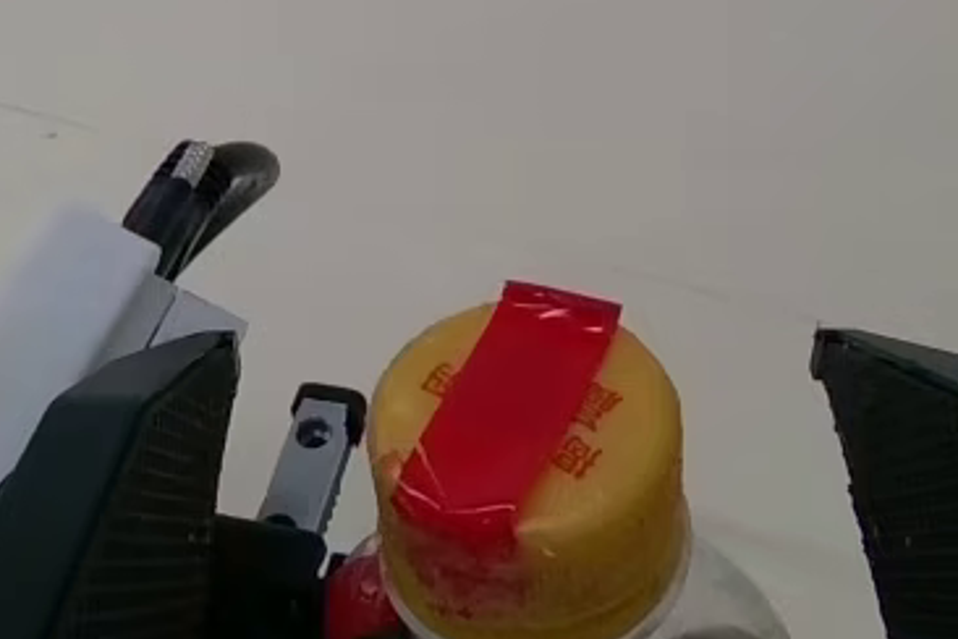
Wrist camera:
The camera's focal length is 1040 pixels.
1. is the yellow cap located at (595, 559) down or up from the red label in the photo? one word answer
down
2. Is the width of the red label larger than 2.6 cm?
nope
